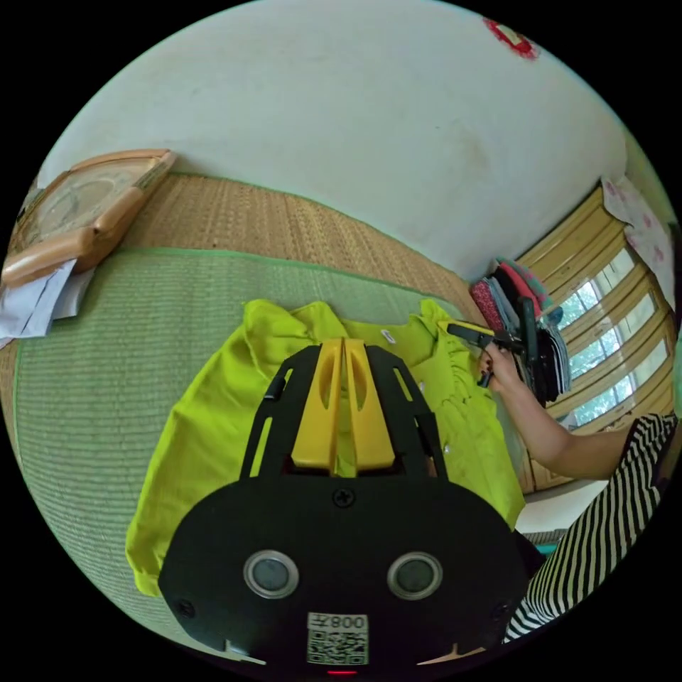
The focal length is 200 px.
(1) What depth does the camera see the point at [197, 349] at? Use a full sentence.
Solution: The camera is separated from the point at [197, 349] by 6.3 inches.
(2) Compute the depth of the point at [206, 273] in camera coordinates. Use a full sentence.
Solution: The distance between the lens and the point at [206, 273] is 7.7 inches.
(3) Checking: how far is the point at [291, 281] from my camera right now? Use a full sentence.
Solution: In camera coordinates, the point at [291, 281] has a depth of 10.5 inches.
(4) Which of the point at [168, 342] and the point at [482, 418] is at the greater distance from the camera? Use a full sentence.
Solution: Of the two, the point at [168, 342] and the point at [482, 418], the farther is the point at [482, 418].
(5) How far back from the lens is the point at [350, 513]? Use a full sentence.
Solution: In this image, the depth of the point at [350, 513] is roughly 1.7 inches.
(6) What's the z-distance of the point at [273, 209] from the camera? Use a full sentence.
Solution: The range from the camera to the point at [273, 209] is 12.8 inches.
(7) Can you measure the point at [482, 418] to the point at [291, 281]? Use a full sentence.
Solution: The vector from the point at [482, 418] to the point at [291, 281] has a length of 19.0 inches.
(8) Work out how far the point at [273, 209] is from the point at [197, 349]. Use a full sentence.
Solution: Between the point at [273, 209] and the point at [197, 349], the distance is 12.6 inches.
